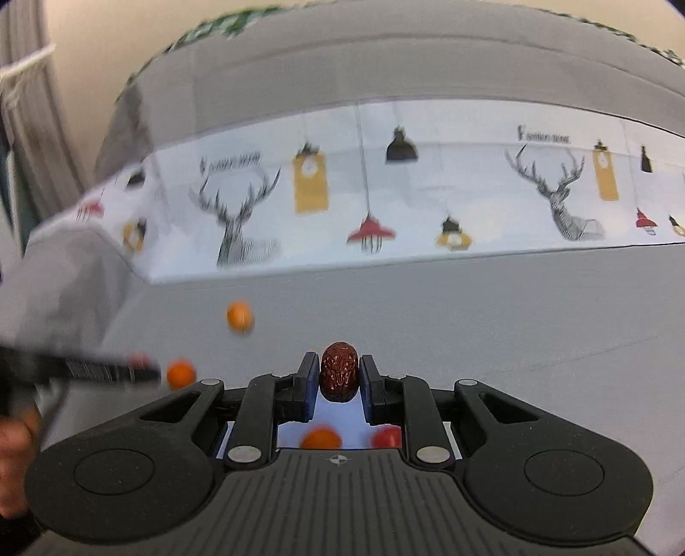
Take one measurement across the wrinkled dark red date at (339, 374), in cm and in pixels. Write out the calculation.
True size ~ 2.7 cm
Edges: (339, 341), (339, 402)
Size in pixels = 402 - 341 = 61 px
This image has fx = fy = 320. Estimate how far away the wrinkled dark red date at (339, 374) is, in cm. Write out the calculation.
Distance from the camera = focal length * true size / size in pixels = 320 * 2.7 / 61 = 14.2 cm
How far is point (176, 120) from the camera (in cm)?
52.0
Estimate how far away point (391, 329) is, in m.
0.378
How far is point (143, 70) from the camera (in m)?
0.496
